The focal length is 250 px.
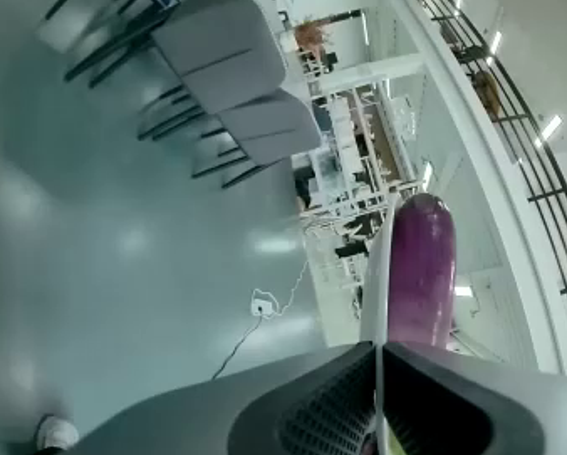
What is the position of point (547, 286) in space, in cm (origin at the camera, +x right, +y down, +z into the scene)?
(296.6, 75.4, 185.6)

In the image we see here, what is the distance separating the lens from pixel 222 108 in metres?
1.031

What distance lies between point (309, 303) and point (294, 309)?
572 millimetres

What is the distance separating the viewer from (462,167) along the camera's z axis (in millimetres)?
3486

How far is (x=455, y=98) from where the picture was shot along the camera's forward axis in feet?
9.279

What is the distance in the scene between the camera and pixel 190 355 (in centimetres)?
118.5

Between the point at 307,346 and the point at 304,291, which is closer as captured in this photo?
the point at 307,346

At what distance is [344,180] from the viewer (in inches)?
138.34

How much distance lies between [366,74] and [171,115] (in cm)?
324.5

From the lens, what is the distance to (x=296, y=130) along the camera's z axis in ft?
3.739

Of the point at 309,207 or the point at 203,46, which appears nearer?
the point at 203,46

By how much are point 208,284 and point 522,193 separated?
344.8 centimetres

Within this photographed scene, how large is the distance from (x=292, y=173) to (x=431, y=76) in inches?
105.65

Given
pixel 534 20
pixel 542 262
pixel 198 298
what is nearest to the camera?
pixel 198 298

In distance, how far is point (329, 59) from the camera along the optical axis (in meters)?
7.099

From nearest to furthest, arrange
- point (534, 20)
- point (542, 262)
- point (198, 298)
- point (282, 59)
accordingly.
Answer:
point (282, 59) < point (198, 298) < point (542, 262) < point (534, 20)

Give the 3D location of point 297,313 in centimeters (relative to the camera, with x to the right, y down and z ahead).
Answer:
(12.0, 88.4, 261.0)

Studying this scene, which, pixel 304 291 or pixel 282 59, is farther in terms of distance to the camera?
pixel 304 291

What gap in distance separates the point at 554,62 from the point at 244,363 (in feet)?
22.637

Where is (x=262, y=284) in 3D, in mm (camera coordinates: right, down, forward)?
(-177, 456, 2096)

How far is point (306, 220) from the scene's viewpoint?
148.54 inches

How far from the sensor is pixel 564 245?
6.492 feet

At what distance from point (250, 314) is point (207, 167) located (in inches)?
41.02
